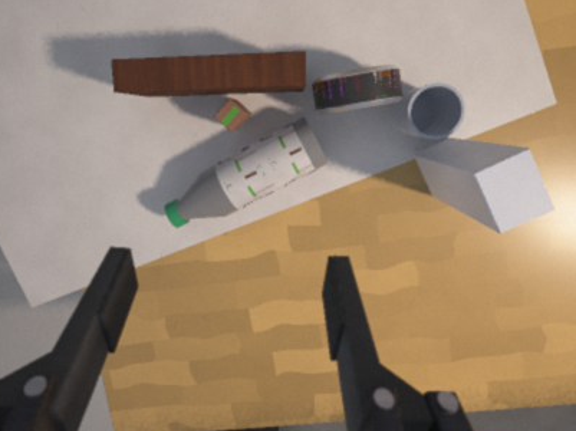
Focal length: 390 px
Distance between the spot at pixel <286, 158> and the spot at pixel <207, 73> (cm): 11.2 cm
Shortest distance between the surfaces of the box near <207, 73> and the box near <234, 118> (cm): 0.7 cm
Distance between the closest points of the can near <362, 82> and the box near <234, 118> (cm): 6.8 cm
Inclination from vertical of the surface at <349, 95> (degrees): 72 deg
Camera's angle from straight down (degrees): 14 deg
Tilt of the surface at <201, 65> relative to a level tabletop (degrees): 0 deg
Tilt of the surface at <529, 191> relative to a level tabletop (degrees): 0 deg
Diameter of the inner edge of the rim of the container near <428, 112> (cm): 4.6 cm
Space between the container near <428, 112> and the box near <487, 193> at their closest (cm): 1.7 cm
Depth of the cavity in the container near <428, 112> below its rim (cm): 5.8 cm
